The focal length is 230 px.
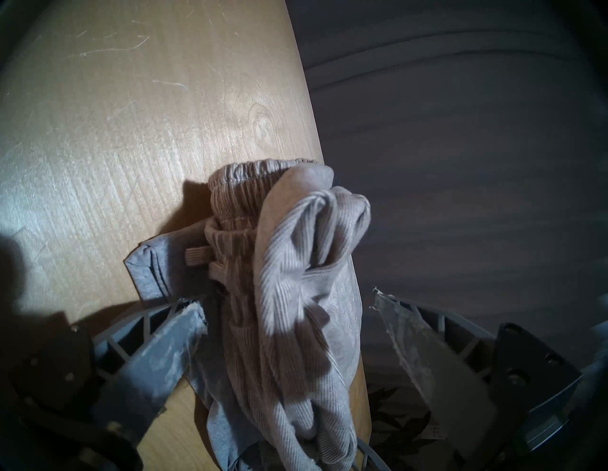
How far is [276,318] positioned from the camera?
89 mm

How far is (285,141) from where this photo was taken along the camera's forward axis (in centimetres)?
27.6

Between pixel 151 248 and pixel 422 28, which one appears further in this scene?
pixel 422 28

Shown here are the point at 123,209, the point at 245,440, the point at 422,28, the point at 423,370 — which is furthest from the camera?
the point at 422,28

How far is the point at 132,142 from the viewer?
4.39 inches

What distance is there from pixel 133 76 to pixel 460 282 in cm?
113.1

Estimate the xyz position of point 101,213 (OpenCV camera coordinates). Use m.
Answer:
(-0.093, -0.010, 0.096)

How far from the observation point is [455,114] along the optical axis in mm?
700

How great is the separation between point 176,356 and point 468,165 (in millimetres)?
968

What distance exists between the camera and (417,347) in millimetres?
76

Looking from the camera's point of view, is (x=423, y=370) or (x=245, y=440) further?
(x=245, y=440)

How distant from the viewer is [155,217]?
0.404ft

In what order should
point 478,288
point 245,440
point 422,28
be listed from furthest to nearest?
point 478,288
point 422,28
point 245,440

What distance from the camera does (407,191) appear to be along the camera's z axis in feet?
2.81

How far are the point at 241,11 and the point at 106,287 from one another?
0.29 metres

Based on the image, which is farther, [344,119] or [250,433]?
[344,119]

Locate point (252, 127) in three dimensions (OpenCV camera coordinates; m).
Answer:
(-0.045, -0.102, 0.214)

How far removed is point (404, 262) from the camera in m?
0.96

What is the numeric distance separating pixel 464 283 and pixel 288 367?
3.501ft

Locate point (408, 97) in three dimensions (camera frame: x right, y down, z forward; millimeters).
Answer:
(375, -469, 732)

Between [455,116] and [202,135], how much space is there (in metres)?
0.87

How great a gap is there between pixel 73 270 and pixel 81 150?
5.4 cm

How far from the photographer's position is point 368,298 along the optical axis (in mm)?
1084
